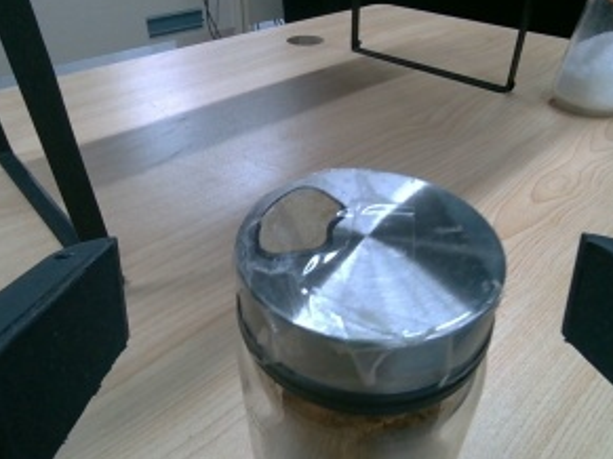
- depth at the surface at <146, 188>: 13.5 in
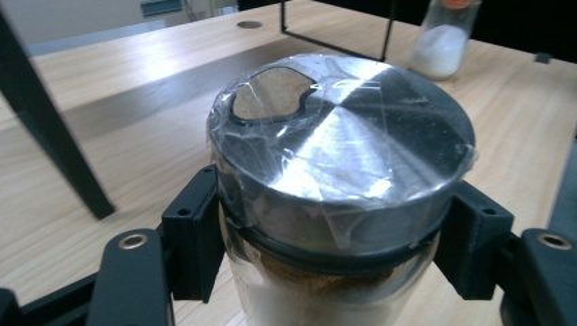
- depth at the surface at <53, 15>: 45.9 in
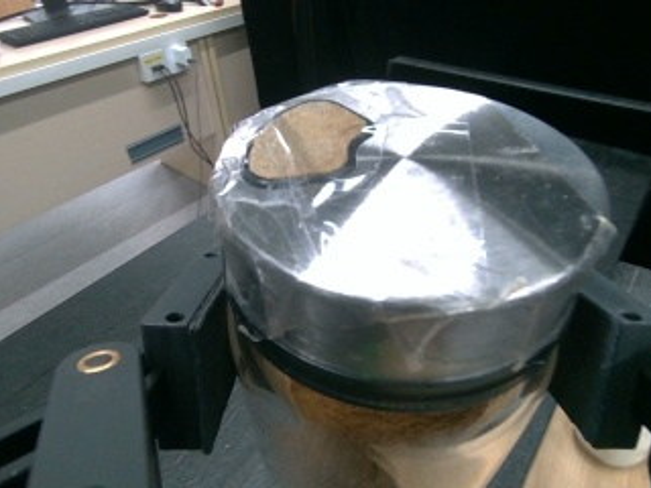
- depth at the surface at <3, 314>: 55.0 in
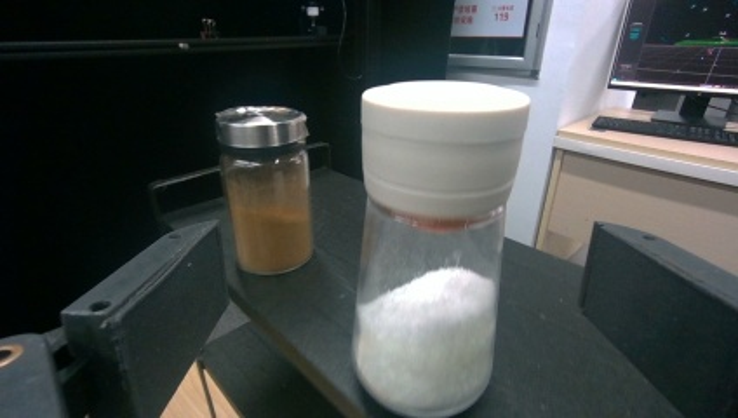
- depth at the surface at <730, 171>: 41.0 in
